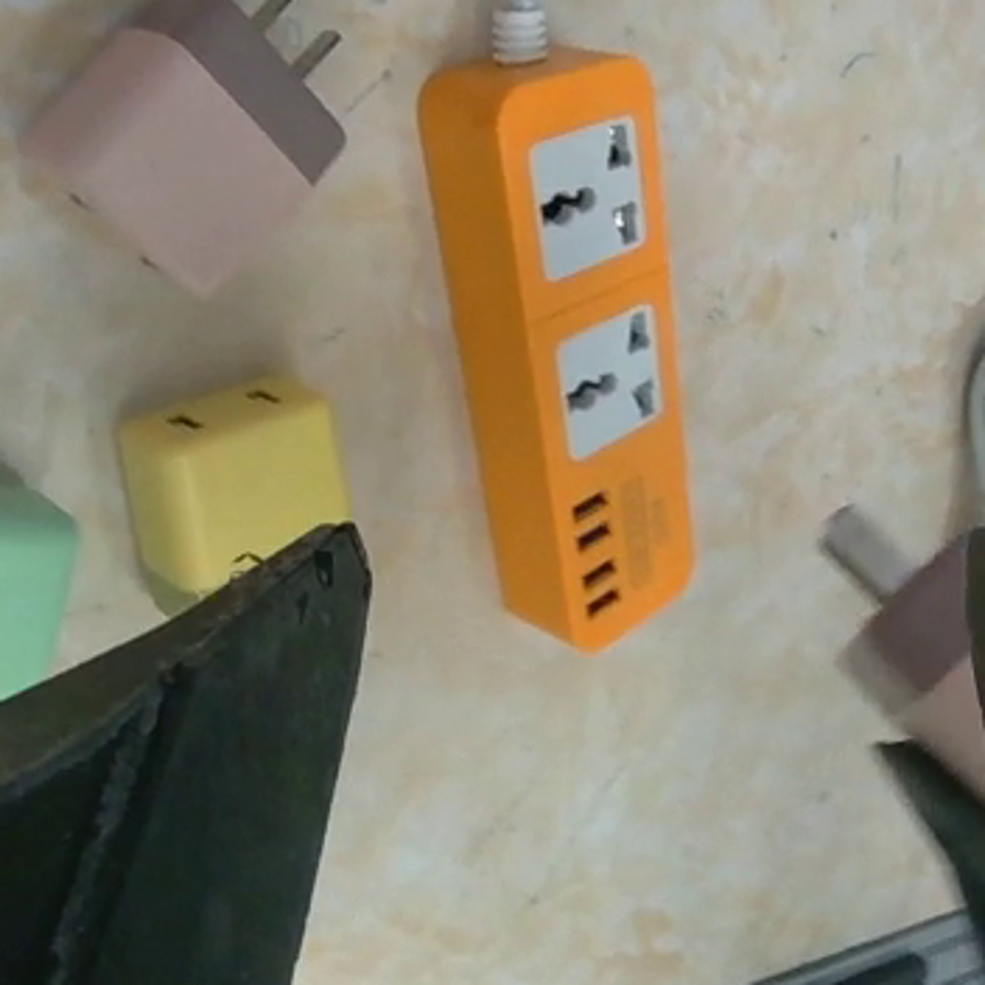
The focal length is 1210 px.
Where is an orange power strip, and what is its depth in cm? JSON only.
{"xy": [541, 141], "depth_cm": 27.6}
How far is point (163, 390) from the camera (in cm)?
25.8
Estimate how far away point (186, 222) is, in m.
0.225
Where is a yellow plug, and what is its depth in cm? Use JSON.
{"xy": [236, 485], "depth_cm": 24.7}
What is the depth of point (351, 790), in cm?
32.5
